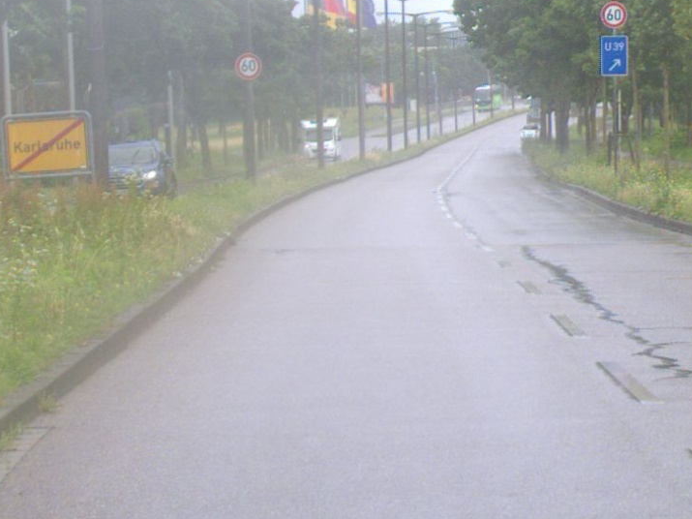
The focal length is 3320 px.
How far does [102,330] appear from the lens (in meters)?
21.8

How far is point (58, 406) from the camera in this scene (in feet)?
57.9

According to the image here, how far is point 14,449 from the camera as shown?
1502 cm

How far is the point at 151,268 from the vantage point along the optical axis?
94.7 feet

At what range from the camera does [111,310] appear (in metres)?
23.4

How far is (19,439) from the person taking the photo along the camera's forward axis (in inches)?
623

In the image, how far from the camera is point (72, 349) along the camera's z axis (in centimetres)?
1973

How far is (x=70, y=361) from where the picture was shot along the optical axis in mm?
19187
